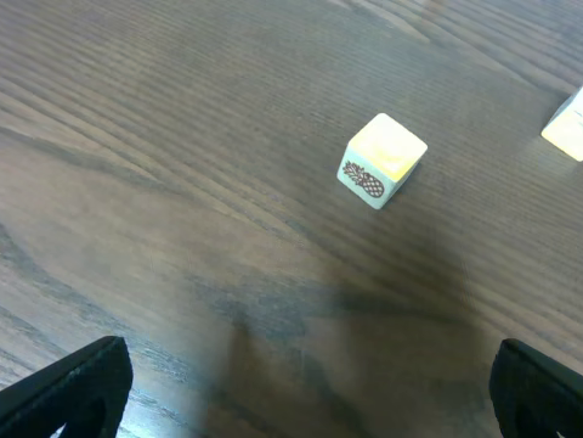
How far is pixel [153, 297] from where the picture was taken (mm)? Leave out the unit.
175
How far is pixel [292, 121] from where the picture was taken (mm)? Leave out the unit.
223
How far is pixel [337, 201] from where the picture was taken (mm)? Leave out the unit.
204
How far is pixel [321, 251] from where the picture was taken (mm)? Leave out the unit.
191
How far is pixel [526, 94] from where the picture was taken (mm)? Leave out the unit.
253
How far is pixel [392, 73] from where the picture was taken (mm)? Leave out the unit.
248
